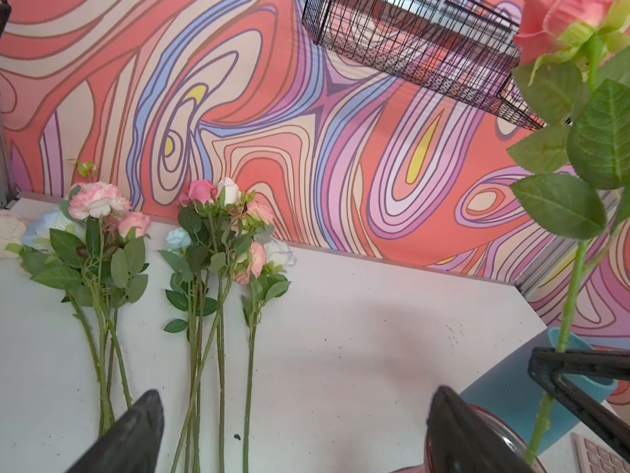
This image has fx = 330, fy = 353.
Prompt: How far does the camera sit from the spot at pixel (94, 80)? Tell me briefly.
Response: 0.473 metres from the camera.

Prompt: How do the spot at pixel (271, 376) and the spot at pixel (497, 89) compare, which is closer to the camera? Tell me briefly.
Response: The nearer one is the spot at pixel (271, 376).

Prompt: Quick one: depth of the spot at pixel (24, 214)? Tell me briefly.
Response: About 0.501 metres.

Prompt: camera to the spot at pixel (107, 43) distance pls
Tell me briefly.
Response: 0.449 metres, roughly.

Prompt: the depth at the spot at pixel (318, 114)? Tell me briefly.
Response: Maybe 0.586 metres.

Prompt: Estimate how far from the lens the spot at pixel (482, 349) is. Tell me briefly.
Response: That's 0.662 metres.

